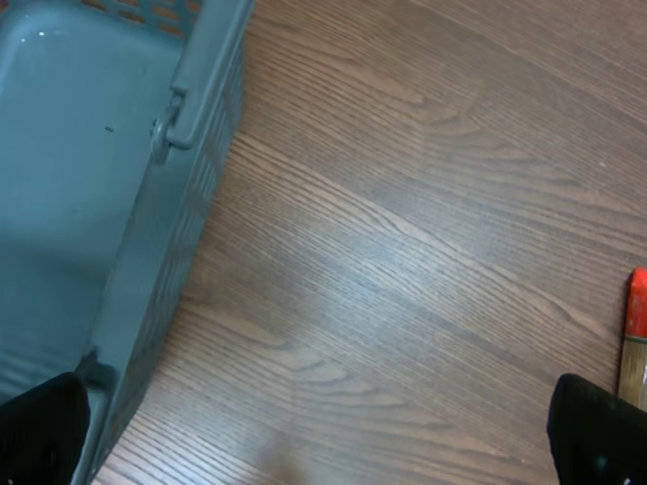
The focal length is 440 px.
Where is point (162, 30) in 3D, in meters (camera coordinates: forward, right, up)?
(0.402, -0.150, 0.198)

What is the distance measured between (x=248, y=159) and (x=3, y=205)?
23.2 cm

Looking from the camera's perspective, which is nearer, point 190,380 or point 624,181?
point 190,380

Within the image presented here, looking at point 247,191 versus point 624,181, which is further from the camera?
point 624,181

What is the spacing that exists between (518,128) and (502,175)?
5.3 cm

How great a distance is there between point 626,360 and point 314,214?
353 millimetres

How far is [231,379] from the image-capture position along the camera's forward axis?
421mm

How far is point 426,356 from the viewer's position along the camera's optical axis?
1.435ft

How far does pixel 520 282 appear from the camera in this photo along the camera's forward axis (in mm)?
449

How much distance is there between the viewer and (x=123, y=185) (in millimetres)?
406

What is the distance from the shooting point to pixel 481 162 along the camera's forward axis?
452 mm

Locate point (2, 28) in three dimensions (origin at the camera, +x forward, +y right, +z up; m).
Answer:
(0.394, -0.298, 0.198)

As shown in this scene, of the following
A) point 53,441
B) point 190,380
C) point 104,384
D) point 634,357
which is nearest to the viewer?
point 53,441

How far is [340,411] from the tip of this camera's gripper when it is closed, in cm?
35.8

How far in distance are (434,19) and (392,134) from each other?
0.130 metres

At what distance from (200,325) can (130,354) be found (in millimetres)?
273

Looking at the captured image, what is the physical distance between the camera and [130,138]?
408 mm

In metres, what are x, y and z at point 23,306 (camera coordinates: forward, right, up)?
(0.394, -0.278, -0.059)

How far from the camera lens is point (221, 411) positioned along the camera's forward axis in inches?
16.50

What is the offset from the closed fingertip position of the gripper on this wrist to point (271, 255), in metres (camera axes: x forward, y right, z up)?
(0.335, -0.048, 0.022)

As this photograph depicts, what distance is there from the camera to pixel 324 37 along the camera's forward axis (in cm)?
44.5

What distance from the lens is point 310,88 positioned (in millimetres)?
441

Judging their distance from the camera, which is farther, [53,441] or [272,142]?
[272,142]

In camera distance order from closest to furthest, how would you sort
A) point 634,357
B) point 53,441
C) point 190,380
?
point 53,441
point 190,380
point 634,357

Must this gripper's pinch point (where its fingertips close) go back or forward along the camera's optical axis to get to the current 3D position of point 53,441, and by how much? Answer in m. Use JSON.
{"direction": "back", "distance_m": 0.017}

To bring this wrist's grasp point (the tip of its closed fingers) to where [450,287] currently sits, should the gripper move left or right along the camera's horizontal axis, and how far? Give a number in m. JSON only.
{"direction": "right", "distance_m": 0.131}

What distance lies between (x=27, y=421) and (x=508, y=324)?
1.465ft
